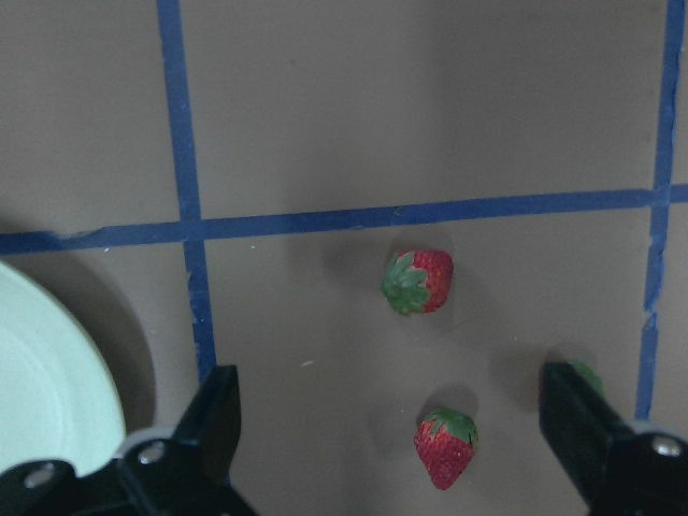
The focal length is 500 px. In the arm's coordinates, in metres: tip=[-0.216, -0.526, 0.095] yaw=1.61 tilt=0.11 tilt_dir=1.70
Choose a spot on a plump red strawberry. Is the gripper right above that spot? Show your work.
Plump red strawberry: pixel (445, 440)
Where the gripper would land: (357, 294)
Gap right in the image ≈ 0.039 m
Gap up in the image ≈ -0.070 m
Image right, in the arm's axes = (cos(yaw), sin(yaw)) = (cos(1.61), sin(1.61)) = (-0.039, 0.999)
Image up, in the arm's axes = (-sin(yaw), cos(yaw)) = (-0.999, -0.039)
Move = gap right × image right + gap up × image up = 0.039 × (-0.039, 0.999) + (-0.070) × (-0.999, -0.039) = (0.068, 0.042) m
New position = tip + move = (-0.216, -0.526) + (0.068, 0.042) = (-0.148, -0.484) m
Distance to move = √(0.068² + 0.042²) = 0.080 m
Lined up (within 0.02 m)? 0.080 ≥ 0.02, so no
